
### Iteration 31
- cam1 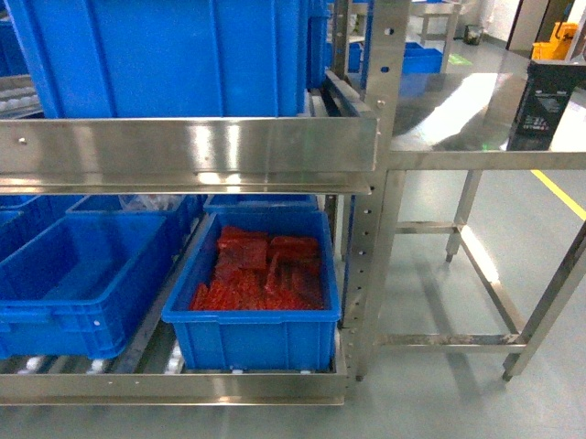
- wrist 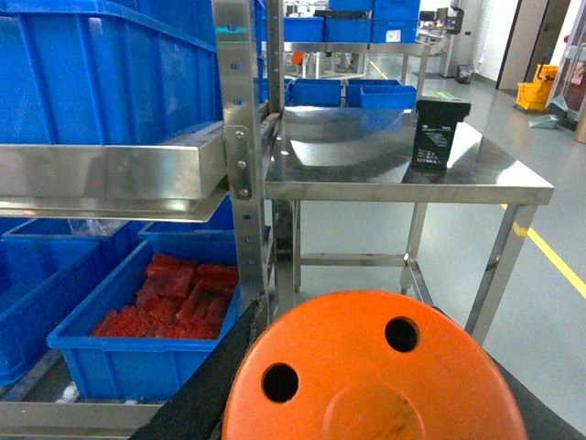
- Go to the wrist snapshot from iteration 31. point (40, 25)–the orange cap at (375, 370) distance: 51.3 centimetres

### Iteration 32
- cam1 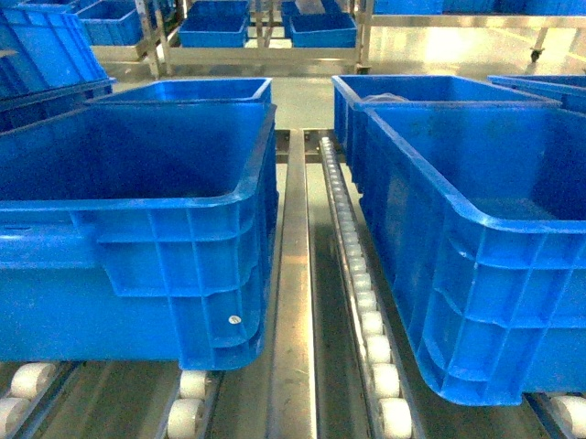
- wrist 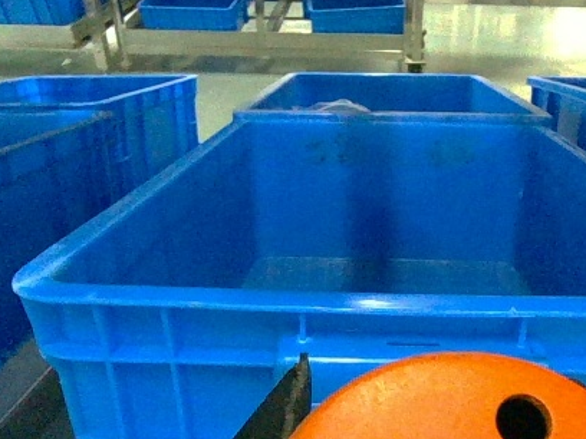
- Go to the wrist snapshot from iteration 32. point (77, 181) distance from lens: 60.7 centimetres
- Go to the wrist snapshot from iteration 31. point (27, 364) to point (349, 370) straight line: 102.6 centimetres
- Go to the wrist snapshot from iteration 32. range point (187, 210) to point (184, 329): 20.4 centimetres
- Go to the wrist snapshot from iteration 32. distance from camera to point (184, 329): 22.8 centimetres
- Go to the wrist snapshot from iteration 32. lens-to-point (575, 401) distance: 6.7 centimetres
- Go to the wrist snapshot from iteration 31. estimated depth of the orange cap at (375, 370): 7.1 centimetres
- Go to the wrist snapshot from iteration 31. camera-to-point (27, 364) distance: 83.2 centimetres
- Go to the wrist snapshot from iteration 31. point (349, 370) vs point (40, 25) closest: point (349, 370)
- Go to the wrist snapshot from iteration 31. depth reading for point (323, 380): 7.0 centimetres
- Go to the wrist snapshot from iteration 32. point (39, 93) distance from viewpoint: 111.2 centimetres
